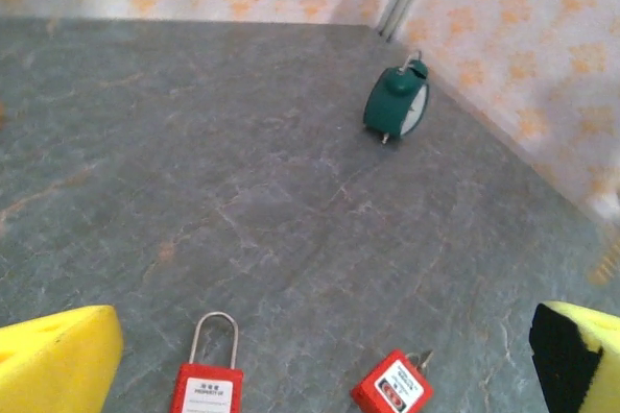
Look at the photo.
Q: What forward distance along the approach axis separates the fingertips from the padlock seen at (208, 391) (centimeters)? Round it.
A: Roughly 9 centimeters.
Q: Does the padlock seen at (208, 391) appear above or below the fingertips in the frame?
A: In the frame, the padlock seen at (208, 391) is below the fingertips.
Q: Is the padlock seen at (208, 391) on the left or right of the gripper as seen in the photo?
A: For the padlock seen at (208, 391), it's left.
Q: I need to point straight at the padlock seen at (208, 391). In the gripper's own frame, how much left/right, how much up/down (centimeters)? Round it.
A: The gripper should go 7 centimeters left and 15 centimeters down.
